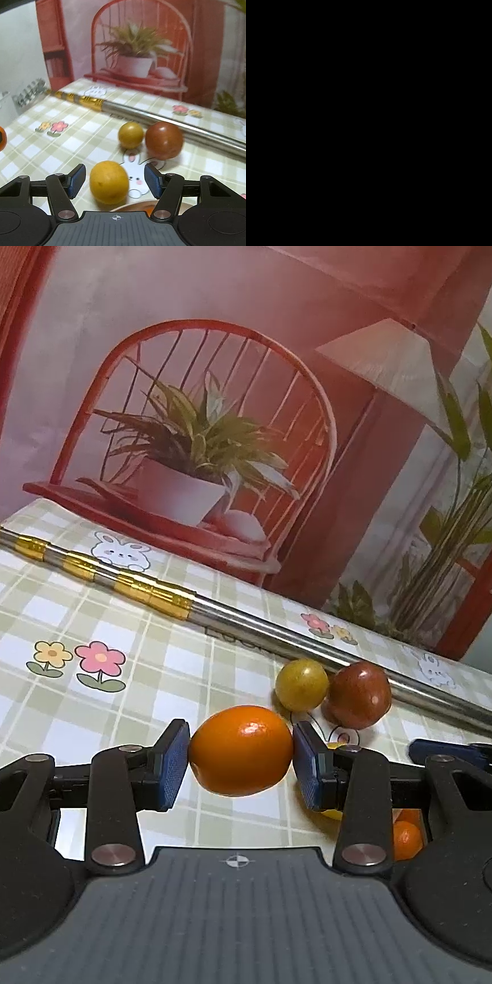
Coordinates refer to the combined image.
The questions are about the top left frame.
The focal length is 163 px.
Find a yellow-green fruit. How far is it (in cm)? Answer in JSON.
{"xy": [130, 134], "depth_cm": 28.2}
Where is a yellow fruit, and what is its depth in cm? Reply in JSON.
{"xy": [109, 182], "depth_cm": 19.4}
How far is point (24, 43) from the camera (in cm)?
100.8
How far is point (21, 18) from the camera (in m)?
0.890
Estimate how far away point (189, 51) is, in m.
0.497
